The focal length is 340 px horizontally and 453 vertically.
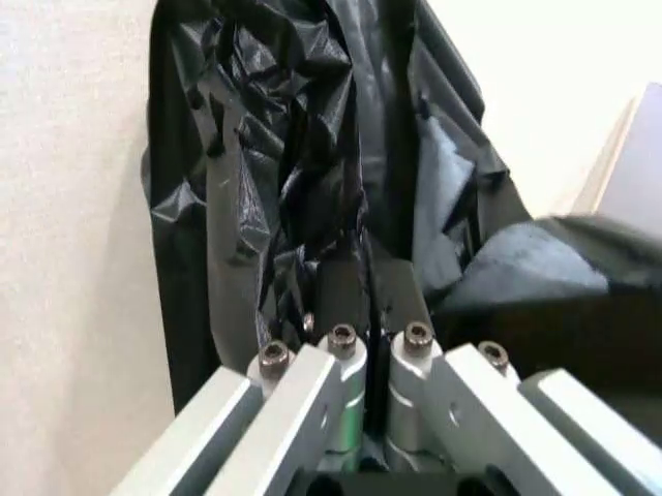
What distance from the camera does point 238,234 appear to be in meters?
0.13

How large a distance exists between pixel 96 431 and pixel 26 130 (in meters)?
0.21

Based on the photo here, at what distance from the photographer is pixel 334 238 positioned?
5.39 inches

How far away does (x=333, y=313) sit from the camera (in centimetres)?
10.1

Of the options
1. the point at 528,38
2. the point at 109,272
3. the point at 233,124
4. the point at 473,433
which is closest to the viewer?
the point at 473,433

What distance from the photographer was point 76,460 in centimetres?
31.1

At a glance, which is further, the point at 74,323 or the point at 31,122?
the point at 74,323

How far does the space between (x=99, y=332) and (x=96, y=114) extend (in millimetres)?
137

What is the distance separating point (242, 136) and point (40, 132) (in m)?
0.17

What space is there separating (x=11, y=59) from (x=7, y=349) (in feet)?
0.52

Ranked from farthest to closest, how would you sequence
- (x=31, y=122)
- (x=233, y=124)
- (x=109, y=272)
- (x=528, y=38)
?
(x=528, y=38)
(x=109, y=272)
(x=31, y=122)
(x=233, y=124)

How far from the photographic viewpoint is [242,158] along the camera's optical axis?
5.32 inches

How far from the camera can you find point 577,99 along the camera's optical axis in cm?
48.7

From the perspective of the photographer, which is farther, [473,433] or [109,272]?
[109,272]

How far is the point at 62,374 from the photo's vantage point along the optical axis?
273mm

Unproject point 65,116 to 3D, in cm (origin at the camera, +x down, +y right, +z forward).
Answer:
(-6.4, -17.0, 21.0)

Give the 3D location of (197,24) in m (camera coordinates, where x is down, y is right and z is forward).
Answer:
(-0.079, -0.062, 0.154)

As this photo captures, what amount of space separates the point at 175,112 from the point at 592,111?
0.61 meters

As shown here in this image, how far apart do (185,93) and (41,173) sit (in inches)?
5.38

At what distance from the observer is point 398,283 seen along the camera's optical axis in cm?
11.2

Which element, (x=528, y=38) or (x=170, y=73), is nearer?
(x=170, y=73)

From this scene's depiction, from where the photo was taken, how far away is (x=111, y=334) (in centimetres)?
28.1

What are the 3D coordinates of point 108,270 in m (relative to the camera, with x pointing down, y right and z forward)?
(0.012, -0.176, 0.260)
